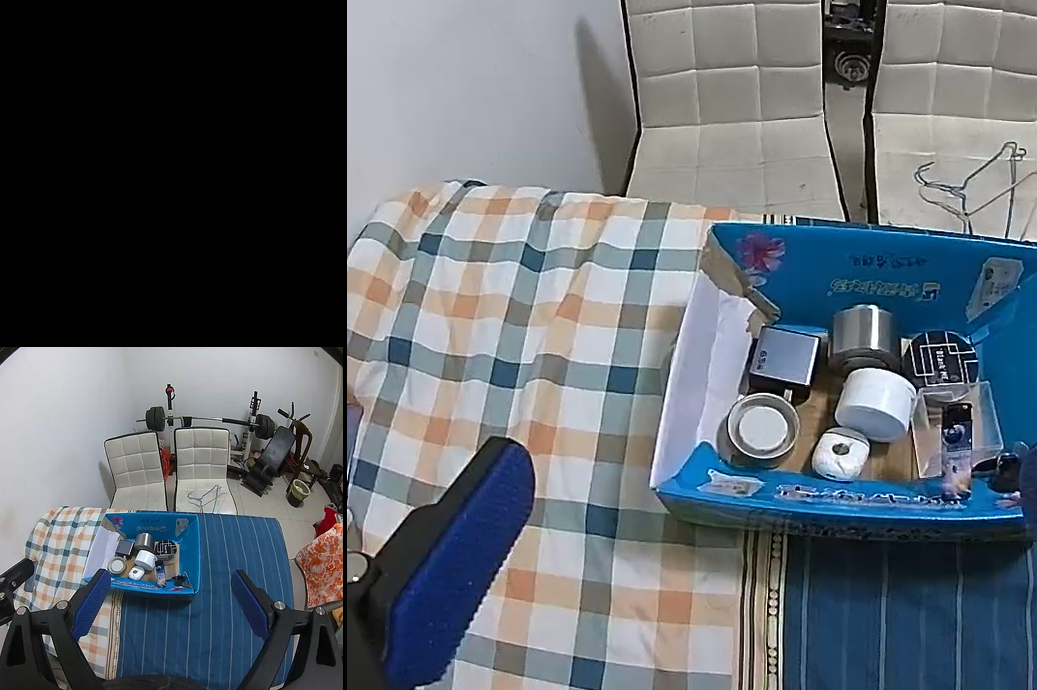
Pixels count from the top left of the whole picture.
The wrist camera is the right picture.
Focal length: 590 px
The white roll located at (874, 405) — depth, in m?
Looks like 0.49 m.
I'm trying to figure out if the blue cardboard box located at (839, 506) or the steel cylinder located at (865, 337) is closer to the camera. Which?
The blue cardboard box is closest.
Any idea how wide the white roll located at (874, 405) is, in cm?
I'd estimate 7 cm.
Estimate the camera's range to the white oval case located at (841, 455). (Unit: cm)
50 cm, roughly.
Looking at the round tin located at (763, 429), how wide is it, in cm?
It's about 7 cm across.
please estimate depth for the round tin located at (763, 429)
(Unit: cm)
Somewhere near 52 cm.
